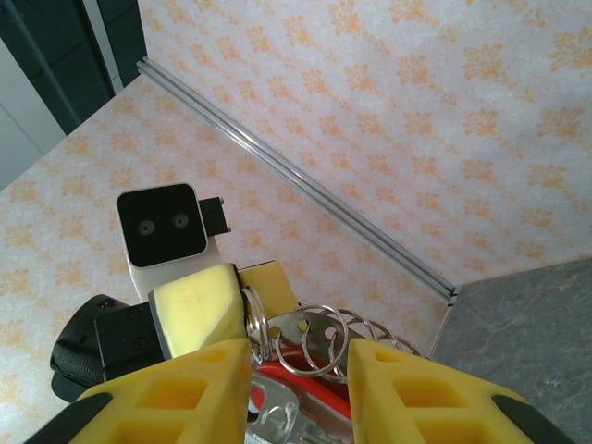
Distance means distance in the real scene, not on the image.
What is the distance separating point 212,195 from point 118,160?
0.221 m

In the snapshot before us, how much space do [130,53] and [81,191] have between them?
2257 millimetres

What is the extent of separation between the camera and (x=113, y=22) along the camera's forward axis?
2.342 meters

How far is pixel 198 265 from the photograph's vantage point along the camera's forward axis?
0.200 m

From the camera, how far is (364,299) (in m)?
0.864

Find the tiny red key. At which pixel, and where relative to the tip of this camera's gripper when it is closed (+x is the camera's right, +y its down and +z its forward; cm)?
(307, 395), offset (0.3, 3.0, 4.0)

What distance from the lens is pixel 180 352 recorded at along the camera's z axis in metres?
0.121

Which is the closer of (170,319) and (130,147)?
(170,319)

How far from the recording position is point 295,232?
869mm

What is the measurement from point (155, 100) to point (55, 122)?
6.554 ft

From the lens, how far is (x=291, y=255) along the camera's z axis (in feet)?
2.786

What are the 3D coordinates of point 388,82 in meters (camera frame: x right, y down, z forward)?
(0.137, -0.209, 0.552)

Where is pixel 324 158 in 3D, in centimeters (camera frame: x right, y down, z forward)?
(5.4, -13.3, 80.1)

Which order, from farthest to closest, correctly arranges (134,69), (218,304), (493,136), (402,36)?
1. (134,69)
2. (493,136)
3. (402,36)
4. (218,304)

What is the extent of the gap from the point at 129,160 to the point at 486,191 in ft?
2.420

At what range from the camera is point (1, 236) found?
707 millimetres

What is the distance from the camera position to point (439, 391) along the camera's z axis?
7.0cm

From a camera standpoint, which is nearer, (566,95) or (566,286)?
(566,95)
